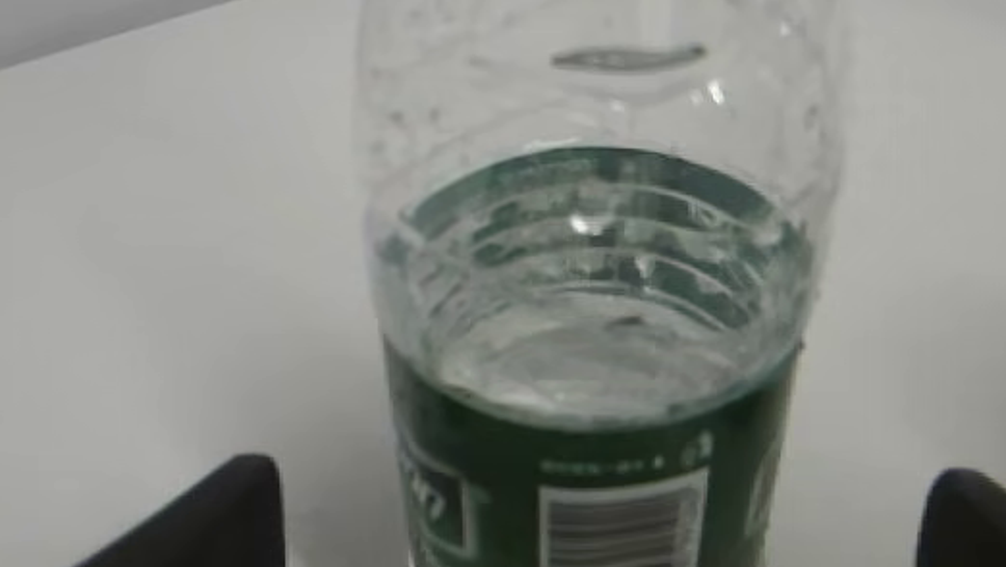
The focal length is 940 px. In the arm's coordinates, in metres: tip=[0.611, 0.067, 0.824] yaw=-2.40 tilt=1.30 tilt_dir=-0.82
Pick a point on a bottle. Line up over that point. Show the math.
Bottle: pixel (642, 64)
Going straight down, the gripper lands at: (612, 505)
Error right in the image ≈ 0.013 m
Error up in the image ≈ 0.259 m
Image right, in the arm's axes = (cos(yaw), sin(yaw)) = (cos(-2.40), sin(-2.40)) = (-0.737, -0.675)
Image up, in the arm's axes = (-sin(yaw), cos(yaw)) = (0.675, -0.737)
Move = error right × image right + error up × image up = 0.013 × (-0.737, -0.675) + 0.259 × (0.675, -0.737) = (0.165, -0.200) m
Target = tip + move = (0.611, 0.067) + (0.165, -0.200) = (0.776, -0.133) m
Length of the move = √(0.165² + (-0.200)²) = 0.259 m
Already lined up (within 0.02 m)? 0.259 ≥ 0.02, so no
